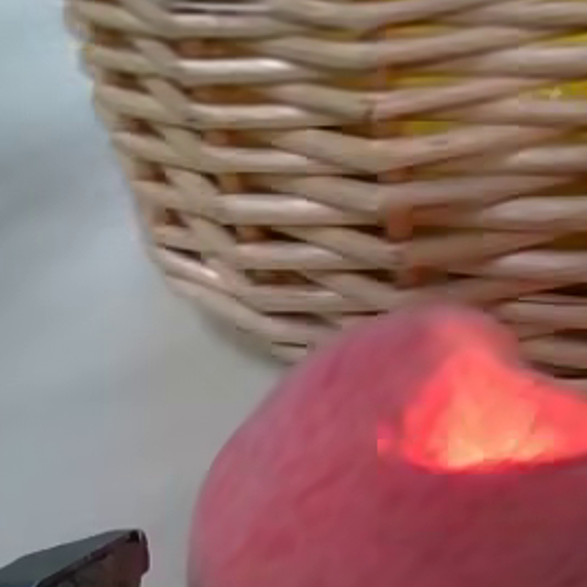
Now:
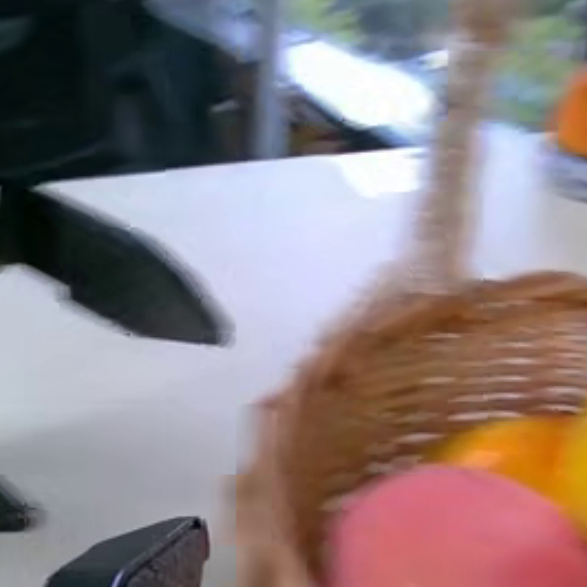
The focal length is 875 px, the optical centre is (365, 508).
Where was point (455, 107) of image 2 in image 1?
out of view
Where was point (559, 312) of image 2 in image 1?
out of view
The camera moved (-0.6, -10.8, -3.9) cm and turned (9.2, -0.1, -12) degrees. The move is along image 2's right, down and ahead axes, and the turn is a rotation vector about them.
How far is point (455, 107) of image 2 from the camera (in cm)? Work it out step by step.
Match in image 1: out of view, so can't triangulate
Estimated depth ≈ 22.4 cm
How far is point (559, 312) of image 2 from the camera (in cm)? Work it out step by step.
Match in image 1: out of view, so can't triangulate
Estimated depth ≈ 27.8 cm
